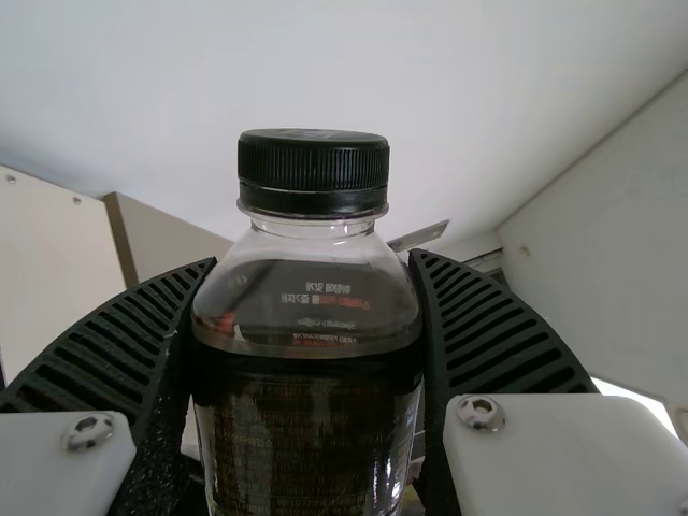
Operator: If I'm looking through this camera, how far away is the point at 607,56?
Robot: 106.2 cm
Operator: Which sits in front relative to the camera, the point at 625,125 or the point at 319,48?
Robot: the point at 319,48
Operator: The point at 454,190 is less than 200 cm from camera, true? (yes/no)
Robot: yes
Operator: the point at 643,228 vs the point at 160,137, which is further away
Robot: the point at 643,228
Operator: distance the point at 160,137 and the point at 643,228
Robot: 181.6 cm
